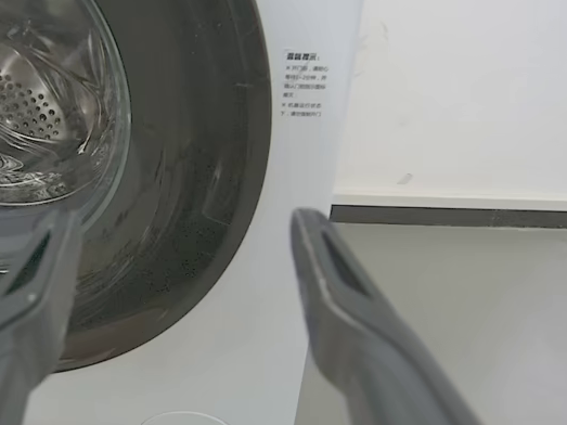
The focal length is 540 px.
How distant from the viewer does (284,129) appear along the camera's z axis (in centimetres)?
39.7

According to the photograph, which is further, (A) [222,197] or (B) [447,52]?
(B) [447,52]

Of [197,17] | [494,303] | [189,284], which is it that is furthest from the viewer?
[494,303]

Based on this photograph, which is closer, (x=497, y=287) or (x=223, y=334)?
(x=223, y=334)

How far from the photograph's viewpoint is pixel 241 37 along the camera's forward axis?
318 millimetres

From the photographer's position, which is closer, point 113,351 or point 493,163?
point 113,351

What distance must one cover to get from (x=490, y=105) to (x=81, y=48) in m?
0.839

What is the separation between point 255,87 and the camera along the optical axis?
0.331 metres

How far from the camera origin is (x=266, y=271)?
0.462 metres

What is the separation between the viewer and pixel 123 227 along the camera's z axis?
1.318 ft

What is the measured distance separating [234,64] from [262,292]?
0.717 feet

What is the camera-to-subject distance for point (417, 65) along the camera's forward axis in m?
0.988

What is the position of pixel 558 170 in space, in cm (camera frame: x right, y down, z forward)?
(51.4, -8.1, 112.3)

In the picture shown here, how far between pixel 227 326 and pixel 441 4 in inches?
27.66

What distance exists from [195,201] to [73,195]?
129 mm

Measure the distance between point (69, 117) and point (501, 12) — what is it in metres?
0.789

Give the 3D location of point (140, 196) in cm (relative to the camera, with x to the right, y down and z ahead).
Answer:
(-10.6, -1.2, 38.8)

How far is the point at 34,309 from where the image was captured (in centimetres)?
8.7

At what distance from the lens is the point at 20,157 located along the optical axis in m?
0.441

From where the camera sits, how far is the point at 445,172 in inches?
43.67

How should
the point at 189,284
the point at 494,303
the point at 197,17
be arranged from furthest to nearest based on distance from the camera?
the point at 494,303, the point at 189,284, the point at 197,17

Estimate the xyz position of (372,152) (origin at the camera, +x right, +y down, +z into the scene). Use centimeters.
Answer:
(16.5, -11.6, 107.2)

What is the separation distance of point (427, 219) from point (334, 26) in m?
0.845
